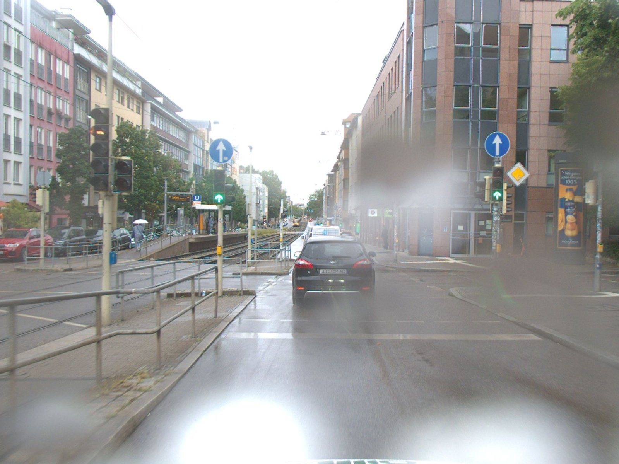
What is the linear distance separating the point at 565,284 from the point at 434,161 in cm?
2601

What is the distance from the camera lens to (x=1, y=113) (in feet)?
138

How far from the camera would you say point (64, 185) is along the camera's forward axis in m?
45.7

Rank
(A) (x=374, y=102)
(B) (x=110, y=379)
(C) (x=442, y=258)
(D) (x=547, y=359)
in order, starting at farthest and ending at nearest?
(A) (x=374, y=102), (C) (x=442, y=258), (D) (x=547, y=359), (B) (x=110, y=379)

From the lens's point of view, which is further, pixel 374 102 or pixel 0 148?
pixel 374 102

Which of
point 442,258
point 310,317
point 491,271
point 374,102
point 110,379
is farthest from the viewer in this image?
point 374,102

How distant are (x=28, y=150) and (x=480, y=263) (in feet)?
112

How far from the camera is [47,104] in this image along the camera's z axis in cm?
5030

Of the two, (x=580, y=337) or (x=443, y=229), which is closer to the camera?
(x=580, y=337)

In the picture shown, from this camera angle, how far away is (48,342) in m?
9.51

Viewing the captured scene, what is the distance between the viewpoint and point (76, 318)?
11.9 meters

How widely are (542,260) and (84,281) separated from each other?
69.4 feet

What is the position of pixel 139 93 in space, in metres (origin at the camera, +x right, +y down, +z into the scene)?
(-20.61, -16.11, 76.87)

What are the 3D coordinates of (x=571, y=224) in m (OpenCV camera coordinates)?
(11.65, -0.31, 27.31)

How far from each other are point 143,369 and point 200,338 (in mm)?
1871

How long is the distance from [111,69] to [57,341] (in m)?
4.49

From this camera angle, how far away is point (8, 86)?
143 feet

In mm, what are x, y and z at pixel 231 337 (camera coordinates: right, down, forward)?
(-1176, 1519, 9505)

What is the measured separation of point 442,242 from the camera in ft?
113

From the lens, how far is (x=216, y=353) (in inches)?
327

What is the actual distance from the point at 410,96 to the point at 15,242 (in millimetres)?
23301

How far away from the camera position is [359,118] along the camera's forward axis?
252 feet

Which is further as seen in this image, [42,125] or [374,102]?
[374,102]
